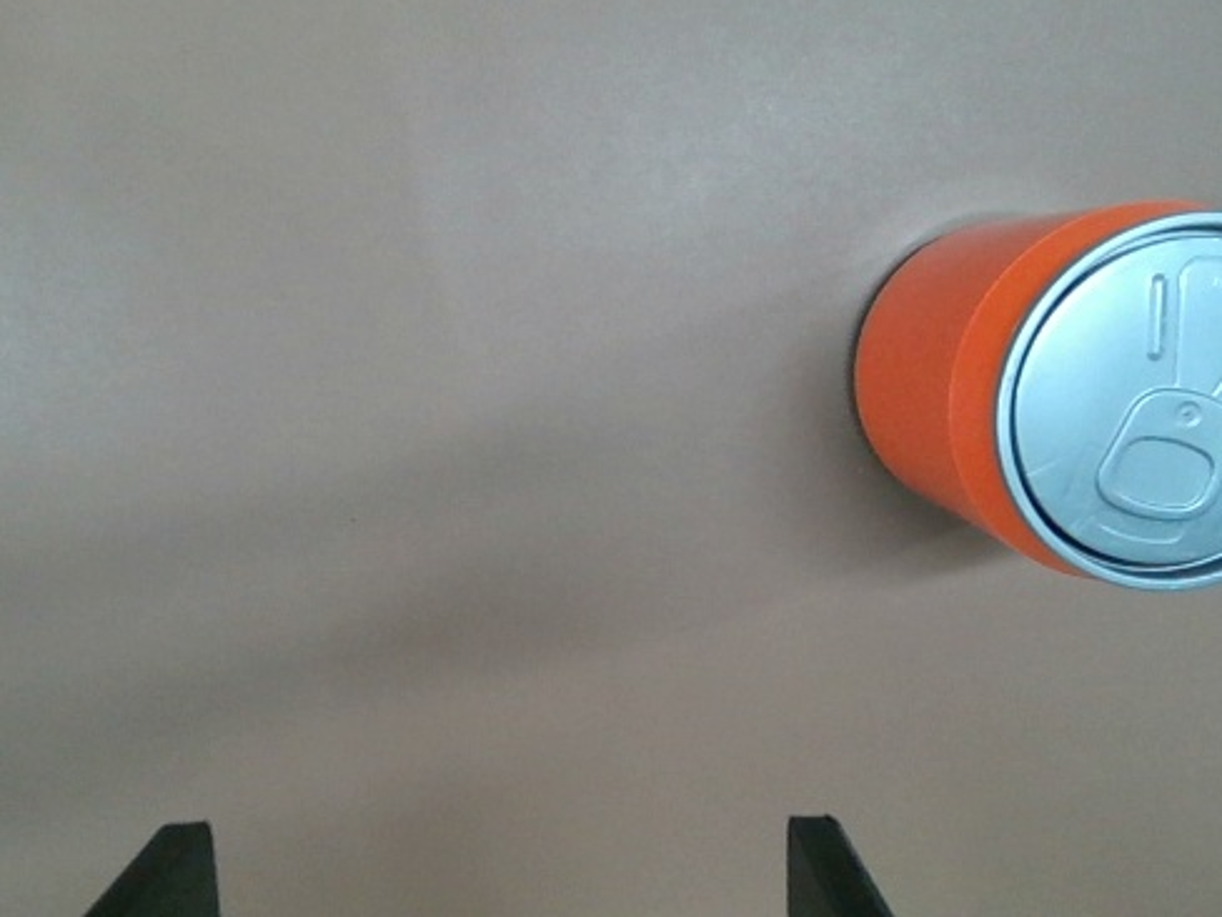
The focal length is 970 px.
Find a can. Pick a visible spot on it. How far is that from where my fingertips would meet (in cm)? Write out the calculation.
Where the fingertips would meet: pixel (503, 833), depth ≈ 16.4 cm
Can: pixel (1115, 387), depth ≈ 41.4 cm
Ahead = object depth - fingertip depth = 41.4 - 16.4 = 25.0 cm
Right of the fingertips ≈ 24.7 cm
Down from the fingertips ≈ -10.0 cm
Total distance = √(ahead² + right² + down²) = √(25.0² + 24.7² + (-10.0)²) = 36.5 cm
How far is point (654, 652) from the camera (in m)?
0.662
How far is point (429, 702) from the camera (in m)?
0.673
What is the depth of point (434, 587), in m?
0.655
